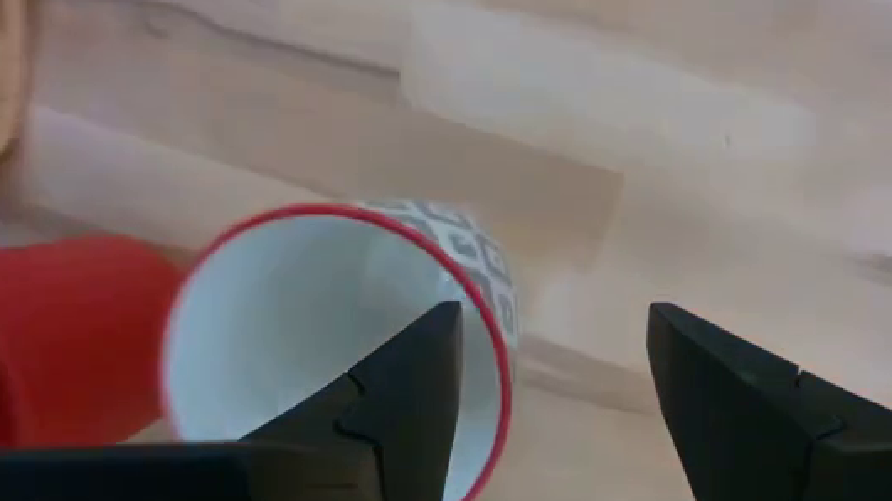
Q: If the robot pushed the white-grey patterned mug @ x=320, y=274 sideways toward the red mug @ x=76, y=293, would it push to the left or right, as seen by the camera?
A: Left
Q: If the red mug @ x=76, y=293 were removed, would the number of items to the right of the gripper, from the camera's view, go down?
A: No
